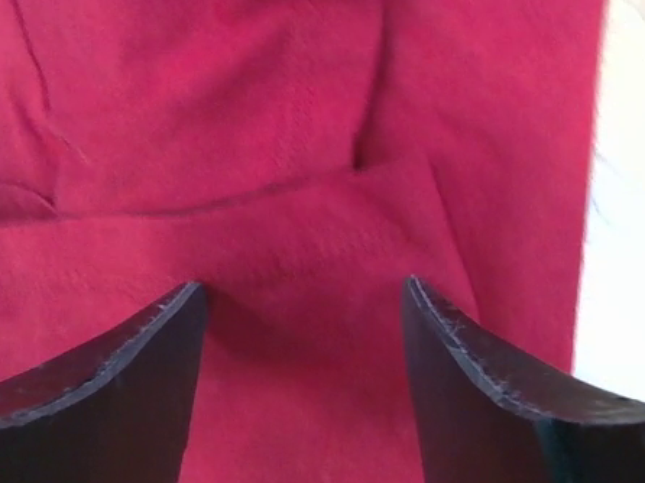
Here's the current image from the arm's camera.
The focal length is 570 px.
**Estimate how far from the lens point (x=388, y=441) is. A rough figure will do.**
7 in or so.

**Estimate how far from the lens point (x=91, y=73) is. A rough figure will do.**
6 in or so.

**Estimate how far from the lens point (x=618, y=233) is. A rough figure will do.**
6 in or so.

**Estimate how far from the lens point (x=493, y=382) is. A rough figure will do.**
3 in or so.

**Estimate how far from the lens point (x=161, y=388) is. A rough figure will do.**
4 in or so.

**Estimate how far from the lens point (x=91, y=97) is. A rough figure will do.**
7 in or so.

